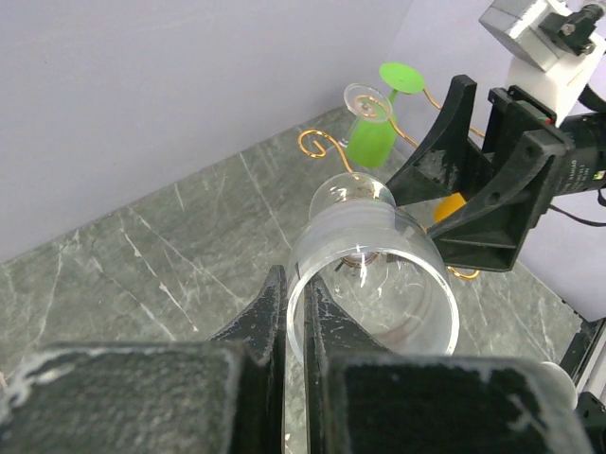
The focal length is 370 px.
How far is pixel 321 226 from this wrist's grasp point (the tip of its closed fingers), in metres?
0.021

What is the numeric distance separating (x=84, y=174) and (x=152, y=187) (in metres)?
0.133

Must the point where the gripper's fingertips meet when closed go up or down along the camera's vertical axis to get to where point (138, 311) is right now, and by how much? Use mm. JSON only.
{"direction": "down", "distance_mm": 103}

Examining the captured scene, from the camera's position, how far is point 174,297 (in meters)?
0.569

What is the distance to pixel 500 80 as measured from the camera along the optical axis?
0.690 meters

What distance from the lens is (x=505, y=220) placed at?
24.9 cm

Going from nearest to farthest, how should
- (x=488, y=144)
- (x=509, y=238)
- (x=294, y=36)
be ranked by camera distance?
(x=509, y=238) → (x=488, y=144) → (x=294, y=36)

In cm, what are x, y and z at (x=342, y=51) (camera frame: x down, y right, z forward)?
(-35.4, 8.0, 73.3)

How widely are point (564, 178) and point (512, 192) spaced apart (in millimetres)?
61

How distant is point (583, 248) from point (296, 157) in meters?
0.602

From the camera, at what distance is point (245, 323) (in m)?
0.089

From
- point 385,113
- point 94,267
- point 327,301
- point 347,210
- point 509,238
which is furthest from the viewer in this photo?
point 94,267

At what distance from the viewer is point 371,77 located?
871 mm

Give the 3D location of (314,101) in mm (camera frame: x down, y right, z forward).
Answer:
(-283, 28, 817)

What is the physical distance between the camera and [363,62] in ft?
2.645

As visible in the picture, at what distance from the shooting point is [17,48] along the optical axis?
0.355 metres

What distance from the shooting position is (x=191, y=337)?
545 mm

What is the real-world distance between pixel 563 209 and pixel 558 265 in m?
0.138

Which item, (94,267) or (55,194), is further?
(94,267)

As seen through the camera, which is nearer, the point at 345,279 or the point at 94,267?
the point at 345,279

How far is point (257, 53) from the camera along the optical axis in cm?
58.5

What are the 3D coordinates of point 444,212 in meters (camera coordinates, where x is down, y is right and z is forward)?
(-0.030, 0.248, 0.645)

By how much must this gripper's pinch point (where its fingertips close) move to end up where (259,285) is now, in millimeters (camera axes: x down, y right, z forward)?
(73, -71, 466)

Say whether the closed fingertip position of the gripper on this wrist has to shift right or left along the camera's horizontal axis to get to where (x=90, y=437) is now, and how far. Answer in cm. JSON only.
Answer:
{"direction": "left", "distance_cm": 1.8}

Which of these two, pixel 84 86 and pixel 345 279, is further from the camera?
pixel 84 86

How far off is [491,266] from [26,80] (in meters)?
0.474

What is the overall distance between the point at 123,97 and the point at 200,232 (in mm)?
246
